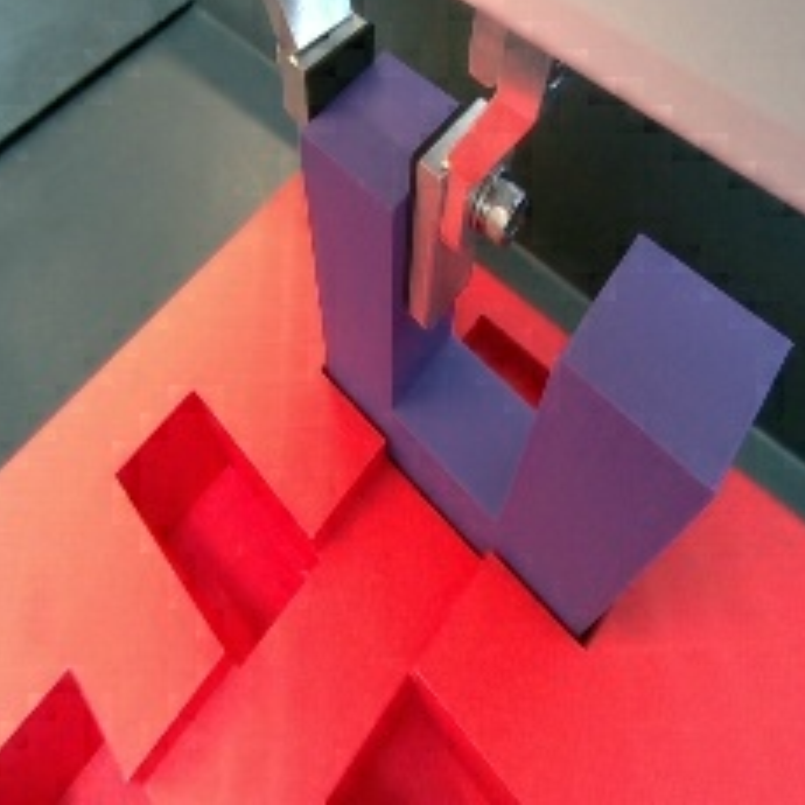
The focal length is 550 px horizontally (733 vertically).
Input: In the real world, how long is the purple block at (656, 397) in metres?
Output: approx. 0.077 metres
